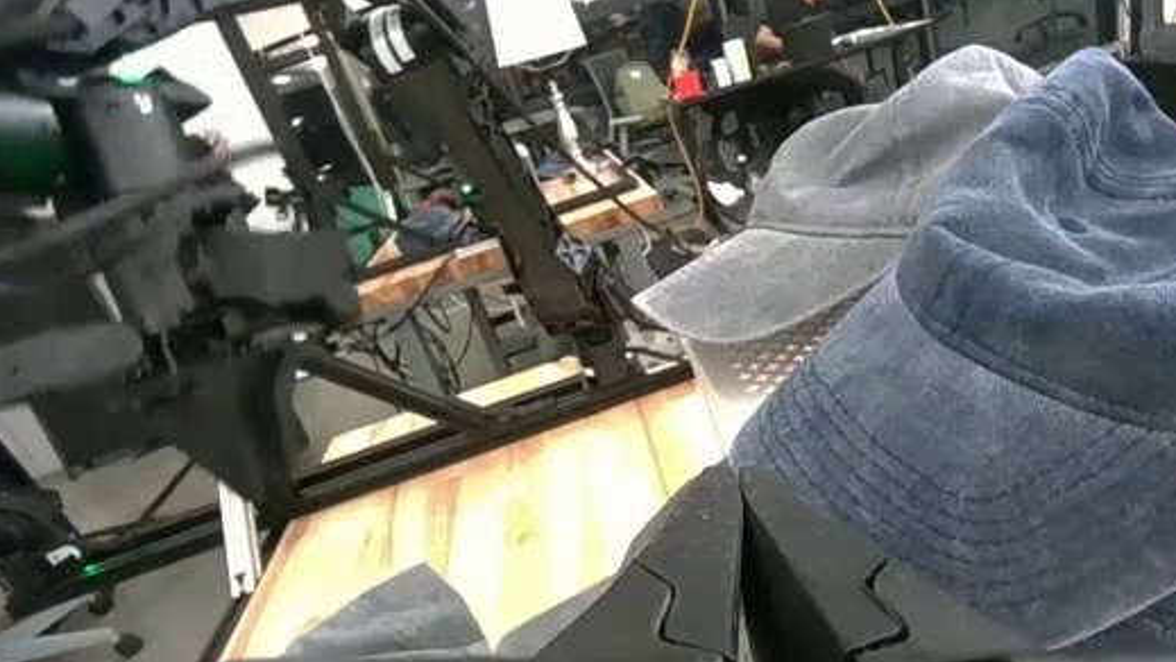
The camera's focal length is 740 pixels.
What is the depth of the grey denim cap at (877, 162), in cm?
34.3
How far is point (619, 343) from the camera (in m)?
0.779
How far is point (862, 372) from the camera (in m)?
0.215
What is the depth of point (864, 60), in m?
4.517
